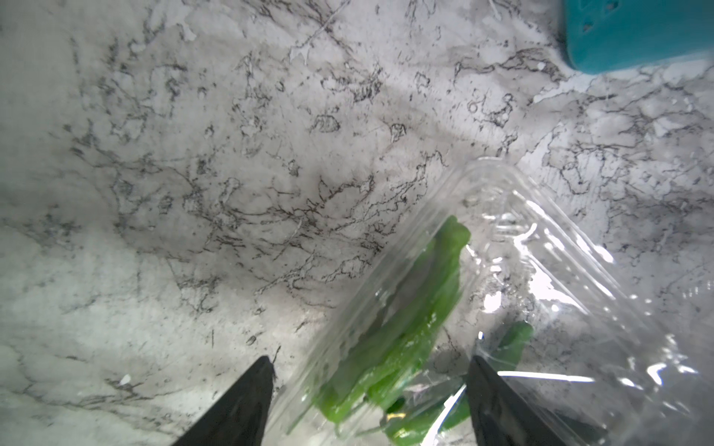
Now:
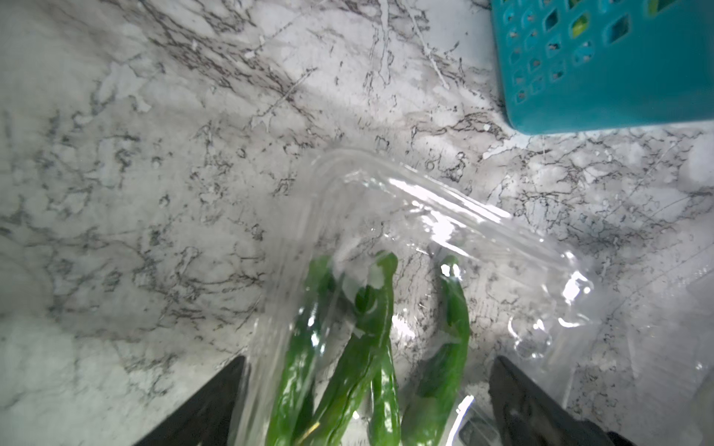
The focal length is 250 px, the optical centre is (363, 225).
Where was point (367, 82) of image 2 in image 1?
[409, 11]
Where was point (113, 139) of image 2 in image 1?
[164, 68]
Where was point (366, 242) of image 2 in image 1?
[400, 186]
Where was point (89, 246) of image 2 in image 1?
[145, 170]
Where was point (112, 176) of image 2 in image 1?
[164, 105]
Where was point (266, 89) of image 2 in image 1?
[305, 18]
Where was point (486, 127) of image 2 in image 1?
[541, 66]
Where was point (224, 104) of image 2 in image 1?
[264, 34]
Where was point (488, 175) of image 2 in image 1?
[537, 121]
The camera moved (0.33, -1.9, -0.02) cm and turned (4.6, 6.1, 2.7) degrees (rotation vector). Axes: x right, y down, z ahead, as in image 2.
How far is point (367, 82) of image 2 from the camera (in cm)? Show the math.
In image 1: (409, 11)
Lens distortion: small, but non-square pixels can throw off triangulation
Depth ≈ 13.9 cm
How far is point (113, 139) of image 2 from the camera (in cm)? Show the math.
In image 1: (164, 68)
Lens distortion: small, but non-square pixels can throw off triangulation
Depth ≈ 11.1 cm
